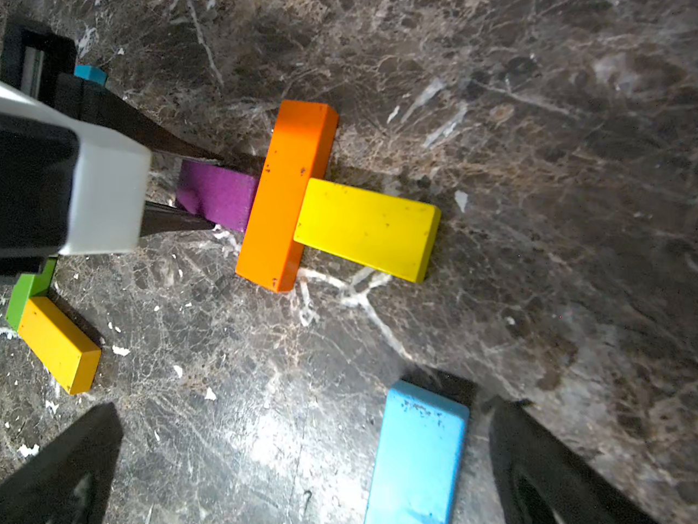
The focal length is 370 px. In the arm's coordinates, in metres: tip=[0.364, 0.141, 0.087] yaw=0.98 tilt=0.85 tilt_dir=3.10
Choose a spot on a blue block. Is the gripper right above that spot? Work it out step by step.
Blue block: pixel (427, 420)
Going straight down, the gripper lands at: (387, 376)
Offset right in the picture ≈ 0.019 m
Offset up in the picture ≈ -0.010 m
Picture right, in the arm's axes = (cos(yaw), sin(yaw)) = (cos(0.98), sin(0.98)) = (0.557, 0.830)
Picture up, in the arm's axes = (-sin(yaw), cos(yaw)) = (-0.830, 0.557)
Move = offset right · picture right + offset up · picture up = 0.019 · (0.557, 0.830) + (-0.010) · (-0.830, 0.557) = (0.019, 0.010) m
Target = tip + move = (0.364, 0.141) + (0.019, 0.010) = (0.383, 0.151) m
Distance to move = √(0.019² + 0.010²) = 0.021 m
Lined up (within 0.02 m)? 0.021 ≥ 0.02, so no
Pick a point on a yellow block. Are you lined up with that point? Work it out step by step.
Yellow block: pixel (372, 228)
Going straight down, the gripper lands at: (387, 376)
Offset right in the picture ≈ 0.002 m
Offset up in the picture ≈ 0.058 m
Picture right, in the arm's axes = (cos(yaw), sin(yaw)) = (cos(0.98), sin(0.98)) = (0.557, 0.830)
Picture up, in the arm's axes = (-sin(yaw), cos(yaw)) = (-0.830, 0.557)
Move = offset right · picture right + offset up · picture up = 0.002 · (0.557, 0.830) + 0.058 · (-0.830, 0.557) = (-0.047, 0.034) m
Target = tip + move = (0.364, 0.141) + (-0.047, 0.034) = (0.317, 0.175) m
Distance to move = √((-0.047)² + 0.034²) = 0.058 m
Lined up (within 0.02 m)? 0.058 ≥ 0.02, so no
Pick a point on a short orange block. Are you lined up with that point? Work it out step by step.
Short orange block: pixel (307, 121)
Going straight down, the gripper lands at: (387, 376)
Offset right in the picture ≈ -0.029 m
Offset up in the picture ≈ 0.110 m
Picture right, in the arm's axes = (cos(yaw), sin(yaw)) = (cos(0.98), sin(0.98)) = (0.557, 0.830)
Picture up, in the arm's axes = (-sin(yaw), cos(yaw)) = (-0.830, 0.557)
Move = offset right · picture right + offset up · picture up = -0.029 · (0.557, 0.830) + 0.110 · (-0.830, 0.557) = (-0.107, 0.037) m
Target = tip + move = (0.364, 0.141) + (-0.107, 0.037) = (0.257, 0.178) m
Distance to move = √((-0.107)² + 0.037²) = 0.113 m
Lined up (within 0.02 m)? 0.113 ≥ 0.02, so no
